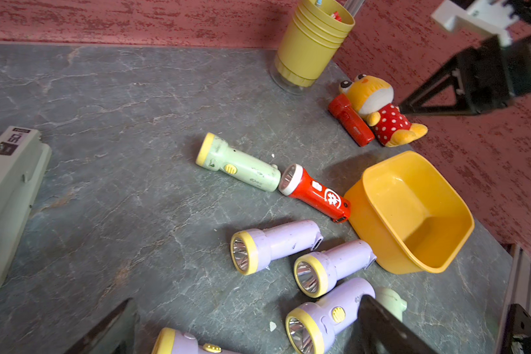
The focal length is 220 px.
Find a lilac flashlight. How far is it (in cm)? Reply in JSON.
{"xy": [314, 321], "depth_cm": 22.2}
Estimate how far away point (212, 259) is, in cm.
26.0
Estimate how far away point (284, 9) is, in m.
0.550
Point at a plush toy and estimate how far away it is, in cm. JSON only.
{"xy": [369, 93], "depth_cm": 51.2}
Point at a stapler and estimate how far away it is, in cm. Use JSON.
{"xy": [7, 191], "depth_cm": 19.0}
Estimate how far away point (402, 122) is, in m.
0.512
